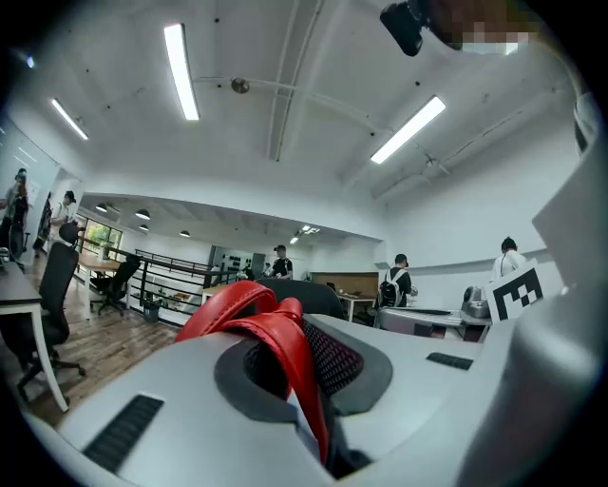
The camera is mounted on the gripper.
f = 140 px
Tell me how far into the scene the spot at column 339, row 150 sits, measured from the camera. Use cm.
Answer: 246.3 cm
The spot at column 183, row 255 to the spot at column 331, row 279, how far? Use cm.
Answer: 571.8 cm
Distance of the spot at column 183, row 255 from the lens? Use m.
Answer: 4.447 m
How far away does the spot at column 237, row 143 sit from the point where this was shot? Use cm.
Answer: 248.3 cm
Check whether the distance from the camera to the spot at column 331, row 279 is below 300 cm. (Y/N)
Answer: N
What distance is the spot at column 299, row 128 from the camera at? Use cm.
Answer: 211.3 cm
